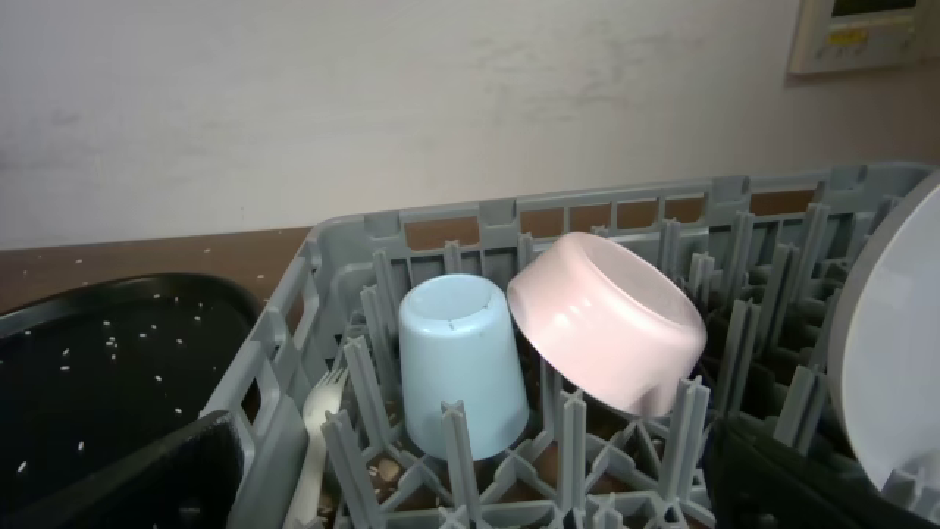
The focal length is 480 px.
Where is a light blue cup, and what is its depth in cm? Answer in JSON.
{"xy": [461, 366], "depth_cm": 24.0}
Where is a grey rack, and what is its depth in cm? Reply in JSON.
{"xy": [755, 240], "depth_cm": 40.9}
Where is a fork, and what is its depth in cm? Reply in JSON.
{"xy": [325, 397], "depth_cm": 31.8}
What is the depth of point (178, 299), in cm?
49.6
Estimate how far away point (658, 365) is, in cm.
24.1
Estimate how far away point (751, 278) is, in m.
0.412
